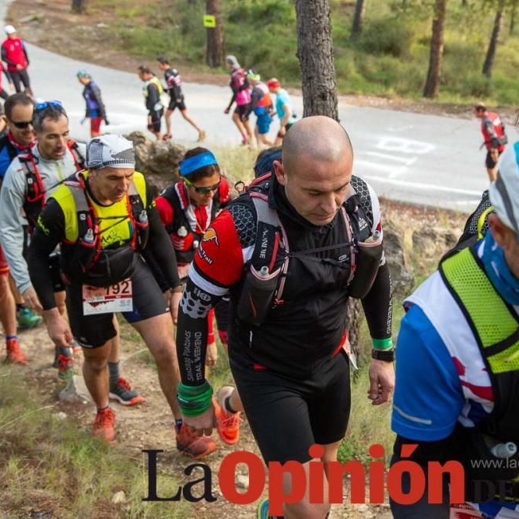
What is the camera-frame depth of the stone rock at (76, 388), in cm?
556.2
